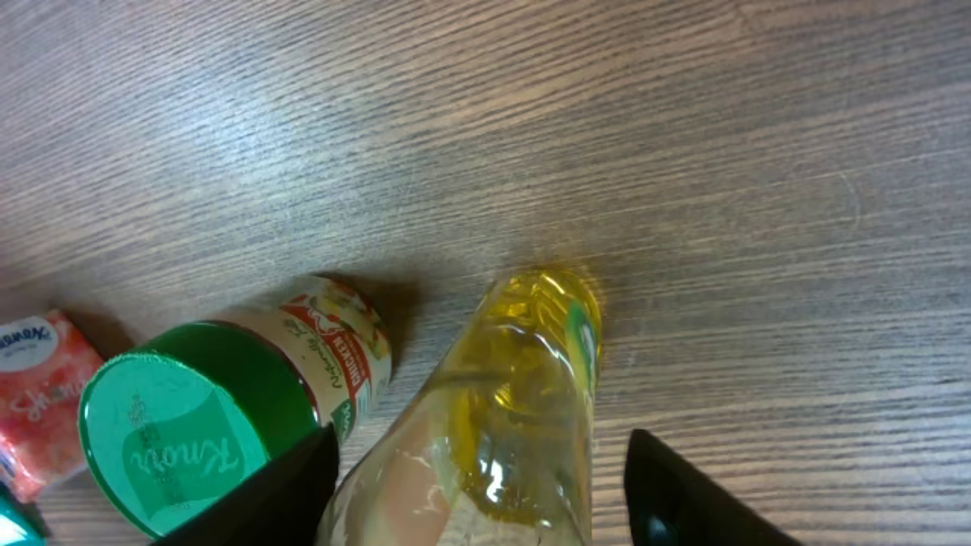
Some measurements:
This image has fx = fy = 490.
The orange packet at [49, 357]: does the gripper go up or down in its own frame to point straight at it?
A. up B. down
B
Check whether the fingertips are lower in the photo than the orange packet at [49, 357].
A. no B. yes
B
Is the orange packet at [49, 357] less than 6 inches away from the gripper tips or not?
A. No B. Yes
A
